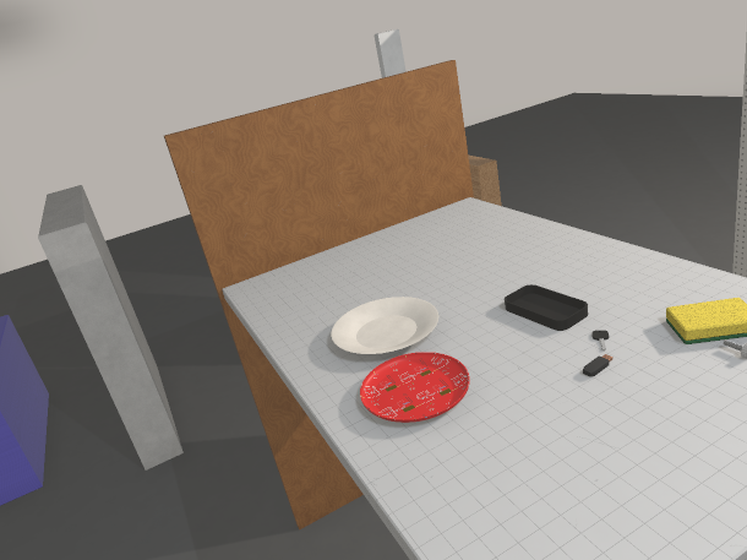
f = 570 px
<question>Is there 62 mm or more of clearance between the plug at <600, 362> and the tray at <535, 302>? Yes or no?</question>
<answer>Yes.</answer>
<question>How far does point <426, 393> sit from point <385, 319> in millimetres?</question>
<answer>243 mm.</answer>
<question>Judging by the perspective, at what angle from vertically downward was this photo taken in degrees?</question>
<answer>65 degrees.</answer>
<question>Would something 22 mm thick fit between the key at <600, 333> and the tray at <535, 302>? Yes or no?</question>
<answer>Yes.</answer>
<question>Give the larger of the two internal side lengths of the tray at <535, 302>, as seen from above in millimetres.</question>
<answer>124 mm.</answer>
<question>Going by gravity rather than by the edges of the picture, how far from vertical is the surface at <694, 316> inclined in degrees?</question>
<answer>90 degrees.</answer>
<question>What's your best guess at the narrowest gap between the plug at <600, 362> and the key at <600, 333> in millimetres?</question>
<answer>18 mm.</answer>
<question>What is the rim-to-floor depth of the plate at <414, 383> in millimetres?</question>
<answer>12 mm.</answer>
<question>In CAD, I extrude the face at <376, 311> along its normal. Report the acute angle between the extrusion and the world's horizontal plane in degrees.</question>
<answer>68 degrees.</answer>
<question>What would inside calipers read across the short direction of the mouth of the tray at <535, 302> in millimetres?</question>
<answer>69 mm.</answer>
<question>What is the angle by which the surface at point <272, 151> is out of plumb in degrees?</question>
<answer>0 degrees.</answer>
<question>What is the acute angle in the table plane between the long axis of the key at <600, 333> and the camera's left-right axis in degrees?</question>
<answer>77 degrees.</answer>
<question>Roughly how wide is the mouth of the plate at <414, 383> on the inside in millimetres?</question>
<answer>155 mm.</answer>
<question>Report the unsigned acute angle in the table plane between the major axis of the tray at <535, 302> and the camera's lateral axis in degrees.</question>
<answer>56 degrees.</answer>
